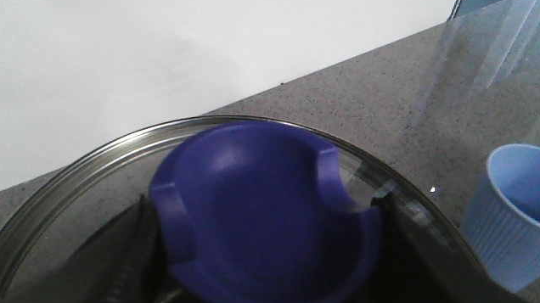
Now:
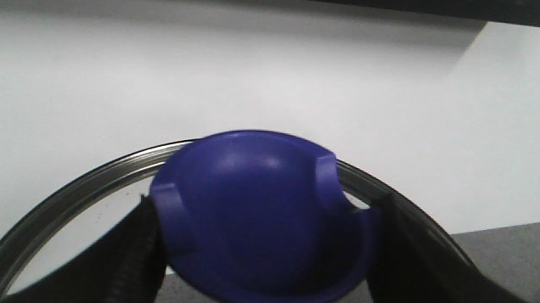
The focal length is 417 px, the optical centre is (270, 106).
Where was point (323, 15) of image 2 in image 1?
out of view
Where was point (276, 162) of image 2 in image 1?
moved
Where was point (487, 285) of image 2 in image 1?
on the gripper
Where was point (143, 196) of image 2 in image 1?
on the gripper
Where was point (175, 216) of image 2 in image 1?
on the gripper
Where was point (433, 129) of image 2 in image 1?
out of view
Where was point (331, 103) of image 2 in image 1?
out of view
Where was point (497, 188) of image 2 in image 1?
[357, 14]
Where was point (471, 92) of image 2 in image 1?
out of view
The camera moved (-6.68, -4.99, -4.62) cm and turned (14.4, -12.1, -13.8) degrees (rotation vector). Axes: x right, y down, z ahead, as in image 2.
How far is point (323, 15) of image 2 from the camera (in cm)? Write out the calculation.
In image 1: out of view, so can't triangulate
Estimated depth ≈ 33.9 cm
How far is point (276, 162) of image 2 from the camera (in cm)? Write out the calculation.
In image 1: it moved, so can't triangulate
Estimated depth ≈ 12.8 cm
